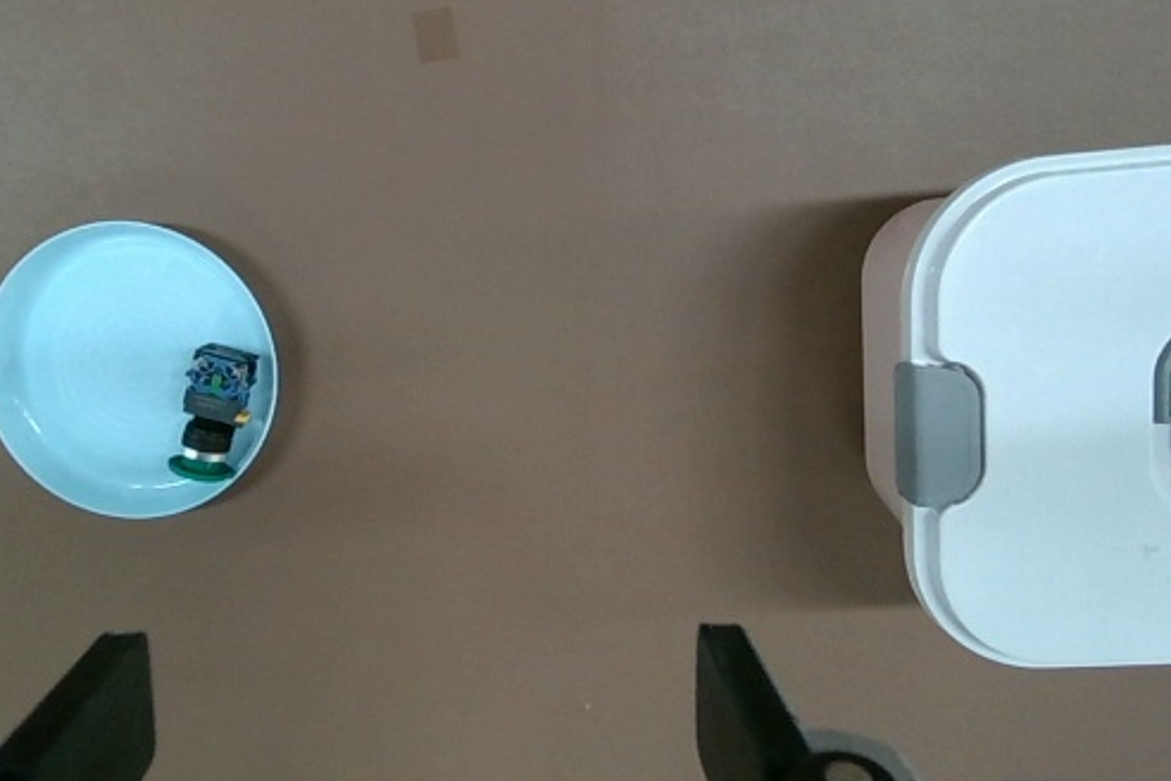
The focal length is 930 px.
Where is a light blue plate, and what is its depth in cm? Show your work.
Pixel: (79, 370)
Edge pixels: (129, 222), (129, 517)
Span in pixels = 517 - 222 = 295 px
Actual span: about 18.4 cm
Depth = focal length * actual span / span in pixels = 930 * 18.4 / 295 = 58.0 cm
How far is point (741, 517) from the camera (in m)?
0.574
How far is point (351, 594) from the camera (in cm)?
59.1
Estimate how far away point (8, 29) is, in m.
0.553
